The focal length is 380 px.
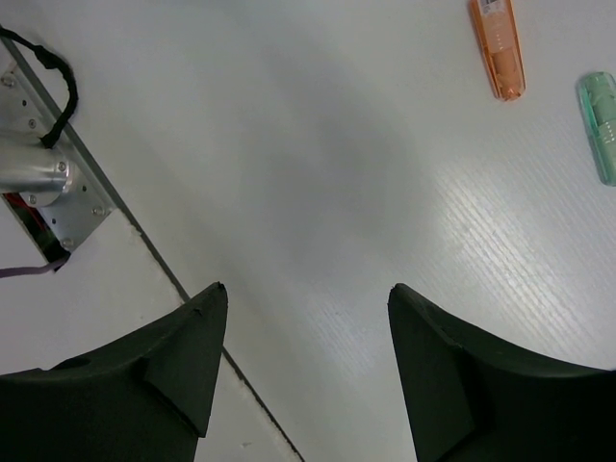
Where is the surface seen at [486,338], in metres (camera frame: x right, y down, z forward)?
(0.041, 0.025, 0.091)

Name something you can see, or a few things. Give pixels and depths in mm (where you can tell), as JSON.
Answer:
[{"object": "mint-green pen", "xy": [602, 125]}, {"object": "translucent orange pen", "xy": [499, 48], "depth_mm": 284}]

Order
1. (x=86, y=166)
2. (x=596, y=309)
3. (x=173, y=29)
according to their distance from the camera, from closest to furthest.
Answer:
(x=596, y=309), (x=173, y=29), (x=86, y=166)

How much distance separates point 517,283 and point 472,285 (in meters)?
0.04

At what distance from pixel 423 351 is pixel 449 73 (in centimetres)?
27.2

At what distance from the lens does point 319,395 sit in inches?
14.80

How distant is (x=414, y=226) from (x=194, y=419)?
0.854 feet

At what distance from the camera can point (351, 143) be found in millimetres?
334

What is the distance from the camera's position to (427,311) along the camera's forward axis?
11.0 centimetres

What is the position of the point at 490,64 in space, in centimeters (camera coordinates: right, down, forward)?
(13.6, -13.3, 29.0)

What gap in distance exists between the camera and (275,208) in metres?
0.36

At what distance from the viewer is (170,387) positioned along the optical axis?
0.09 meters

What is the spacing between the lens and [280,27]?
0.34m

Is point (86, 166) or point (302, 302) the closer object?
point (302, 302)

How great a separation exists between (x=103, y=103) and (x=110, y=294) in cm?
20.8

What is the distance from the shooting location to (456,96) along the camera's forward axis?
1.005ft

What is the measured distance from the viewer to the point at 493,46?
0.29 meters

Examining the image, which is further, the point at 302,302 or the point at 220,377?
the point at 220,377
